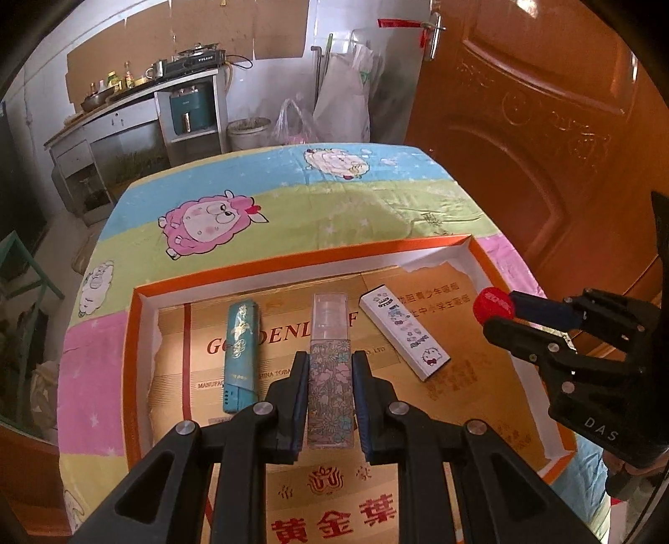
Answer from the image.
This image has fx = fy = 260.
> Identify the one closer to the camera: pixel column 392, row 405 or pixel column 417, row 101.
Pixel column 392, row 405.
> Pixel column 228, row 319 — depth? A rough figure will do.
172 mm.
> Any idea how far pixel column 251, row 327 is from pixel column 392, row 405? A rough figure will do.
115 mm.
